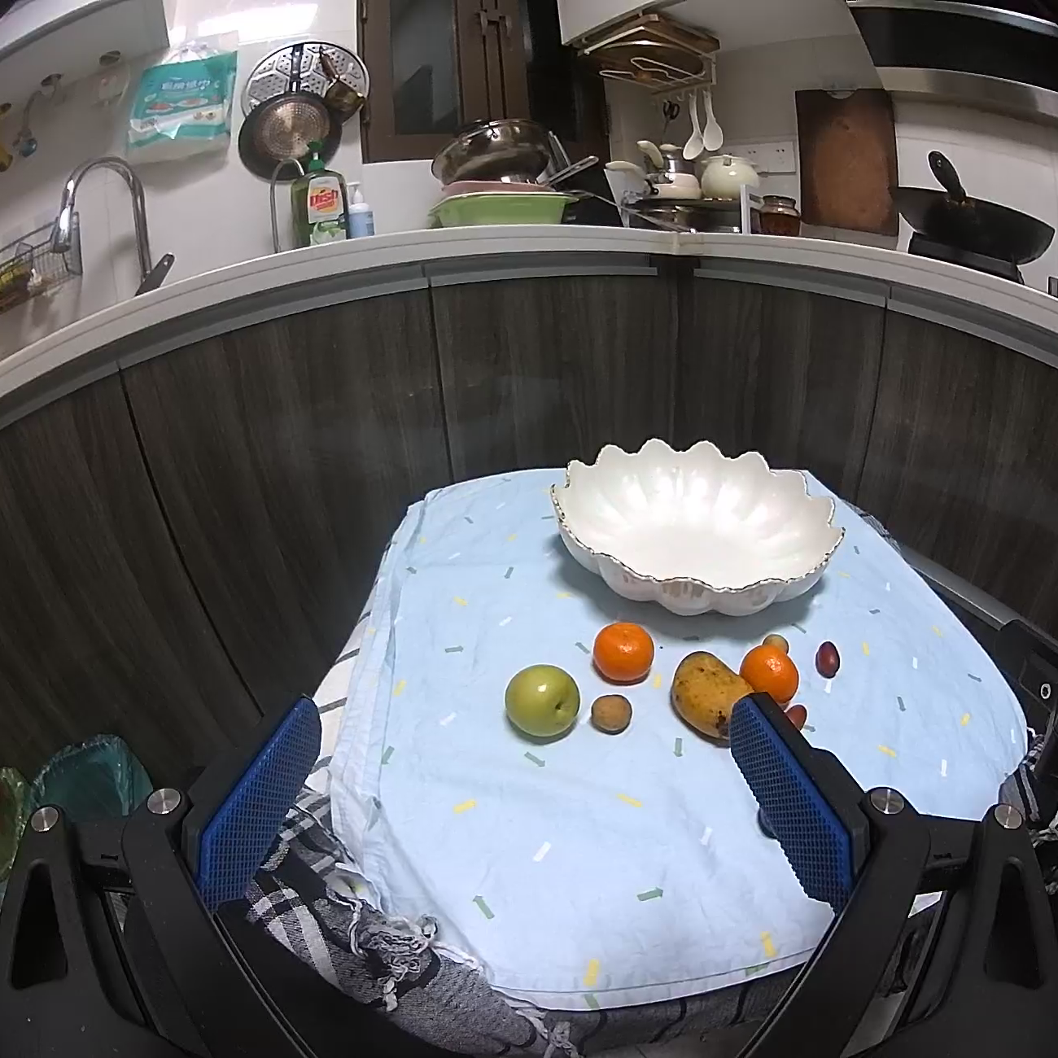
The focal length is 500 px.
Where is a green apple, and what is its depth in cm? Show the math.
Location: (541, 701)
Opposite edges: (504, 704), (580, 704)
Size in the image = 580 - 504 = 76 px
True size ≈ 4.9 cm
Depth = focal length × true size / size in the image = 500 × 4.9 / 76 = 32.2 cm
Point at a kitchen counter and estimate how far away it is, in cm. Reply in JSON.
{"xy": [450, 245], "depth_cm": 52.8}
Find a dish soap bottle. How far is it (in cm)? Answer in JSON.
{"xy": [317, 208], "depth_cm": 75.3}
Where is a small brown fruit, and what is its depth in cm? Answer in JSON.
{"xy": [610, 713], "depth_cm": 31.2}
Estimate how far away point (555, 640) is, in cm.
39.9
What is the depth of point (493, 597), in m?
0.45
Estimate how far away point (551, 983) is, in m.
0.18
